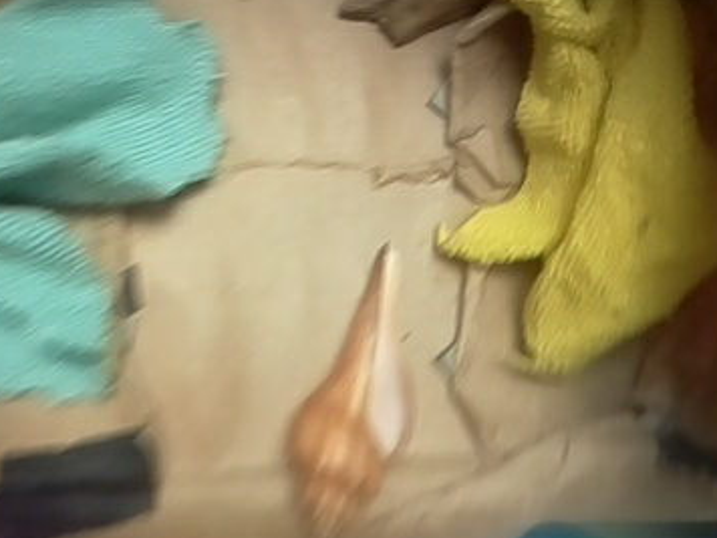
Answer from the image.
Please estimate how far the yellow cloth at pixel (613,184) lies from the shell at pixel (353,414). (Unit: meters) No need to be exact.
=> Approximately 0.09 m
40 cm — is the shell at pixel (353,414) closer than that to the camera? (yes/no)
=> Yes
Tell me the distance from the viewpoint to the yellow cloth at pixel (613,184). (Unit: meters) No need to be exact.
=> Approximately 0.18 m
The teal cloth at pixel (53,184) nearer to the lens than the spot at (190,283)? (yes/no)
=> Yes
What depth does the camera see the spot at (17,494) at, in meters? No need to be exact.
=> Approximately 0.17 m
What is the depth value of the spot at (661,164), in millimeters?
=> Approximately 173 mm
